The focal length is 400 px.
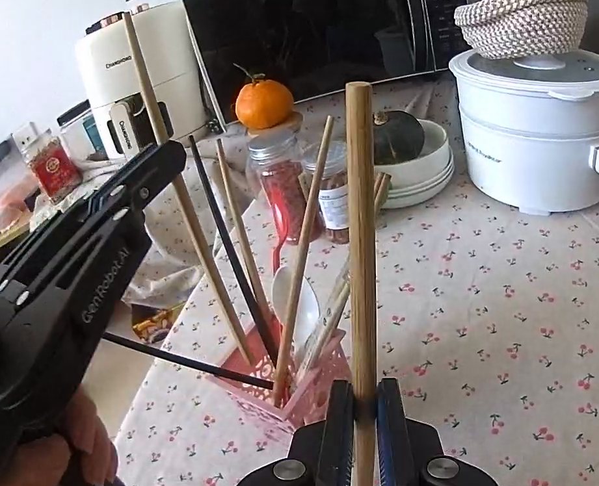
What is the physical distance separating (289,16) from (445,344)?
519 mm

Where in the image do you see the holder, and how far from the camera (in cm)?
(261, 405), 23.9 cm

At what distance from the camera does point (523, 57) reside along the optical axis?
1.275 feet

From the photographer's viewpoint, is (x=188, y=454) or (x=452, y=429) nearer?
(x=452, y=429)

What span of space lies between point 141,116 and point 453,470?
2.438 feet

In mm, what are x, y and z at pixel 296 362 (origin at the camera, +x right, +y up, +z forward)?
(-3, -82, 270)

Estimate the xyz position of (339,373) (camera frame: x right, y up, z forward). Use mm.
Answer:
(27, -92, 272)

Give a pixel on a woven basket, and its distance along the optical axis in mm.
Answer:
(524, 15), 334 mm

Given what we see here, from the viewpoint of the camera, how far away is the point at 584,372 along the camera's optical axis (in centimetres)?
26.5

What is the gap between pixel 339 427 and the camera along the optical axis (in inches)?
3.58

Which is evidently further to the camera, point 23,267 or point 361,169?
point 23,267

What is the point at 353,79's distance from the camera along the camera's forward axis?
0.62m

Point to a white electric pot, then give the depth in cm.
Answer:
(540, 138), 36.8 cm

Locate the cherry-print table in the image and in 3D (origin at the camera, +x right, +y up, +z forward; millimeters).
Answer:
(527,353), at (201, -96, 304)

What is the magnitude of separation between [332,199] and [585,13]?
1.295 ft

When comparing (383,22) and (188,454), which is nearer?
(188,454)

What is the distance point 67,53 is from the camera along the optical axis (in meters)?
0.81

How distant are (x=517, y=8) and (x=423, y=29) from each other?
24.8cm

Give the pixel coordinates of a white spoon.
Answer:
[306,303]

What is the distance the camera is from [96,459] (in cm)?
14.5

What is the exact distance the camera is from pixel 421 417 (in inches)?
11.50

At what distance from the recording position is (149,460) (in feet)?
1.09

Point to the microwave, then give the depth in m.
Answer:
(326, 21), 0.564 m
